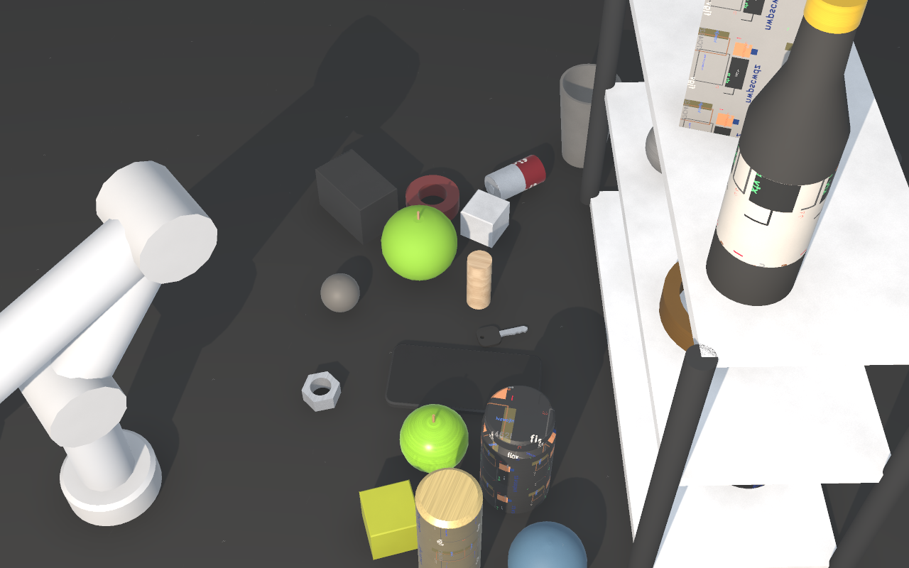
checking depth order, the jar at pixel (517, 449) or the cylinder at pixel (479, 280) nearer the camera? the jar
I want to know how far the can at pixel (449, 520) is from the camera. 0.862 m
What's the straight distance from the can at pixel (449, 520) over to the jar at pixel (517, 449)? 0.096 m
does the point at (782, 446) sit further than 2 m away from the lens nope
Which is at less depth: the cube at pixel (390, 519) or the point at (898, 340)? the point at (898, 340)
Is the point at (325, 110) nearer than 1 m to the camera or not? nope
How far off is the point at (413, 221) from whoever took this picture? 1.139 m
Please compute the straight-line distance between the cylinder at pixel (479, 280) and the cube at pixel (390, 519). 0.273 m
